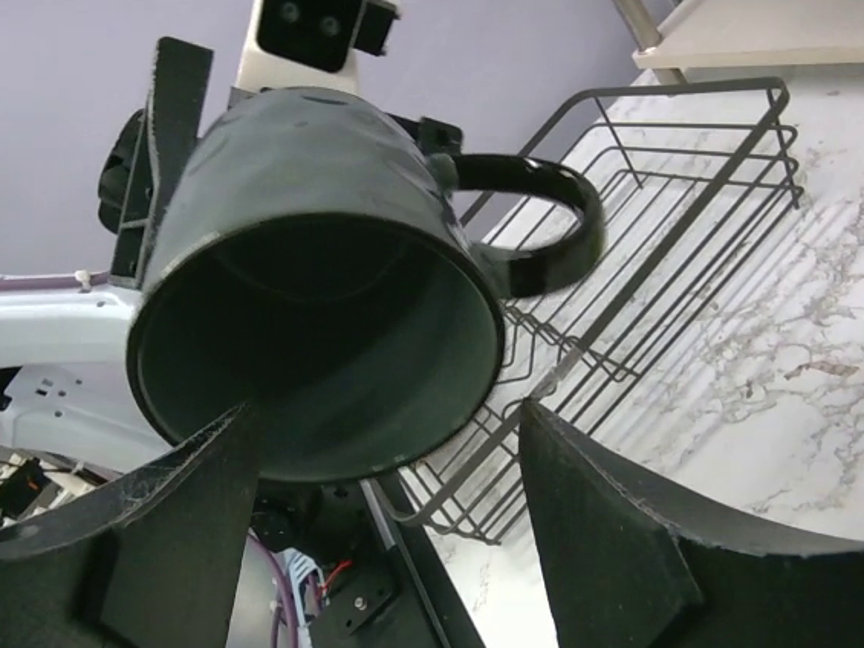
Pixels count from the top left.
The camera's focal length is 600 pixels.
Would cropping away the right half of this picture keep the part of the rack near (x=731, y=170) in view?
No.
Which way must the camera pan, right or left, for the rack near (x=731, y=170) to leave the frame without ever passing the middle?
Left.
